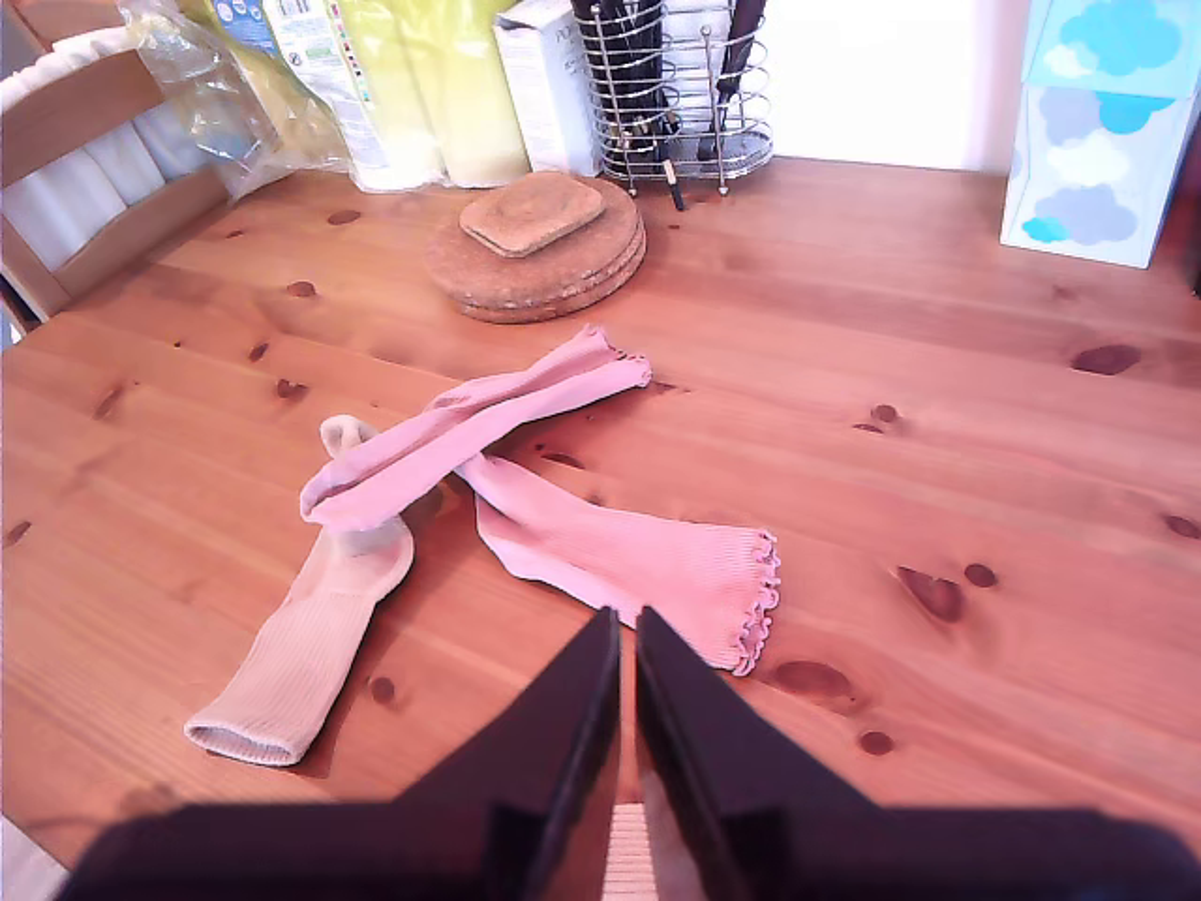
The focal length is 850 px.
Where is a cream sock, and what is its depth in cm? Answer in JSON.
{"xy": [265, 721], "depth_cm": 42.3}
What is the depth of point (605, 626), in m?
0.117
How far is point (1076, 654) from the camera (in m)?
0.393
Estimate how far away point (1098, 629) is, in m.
0.399
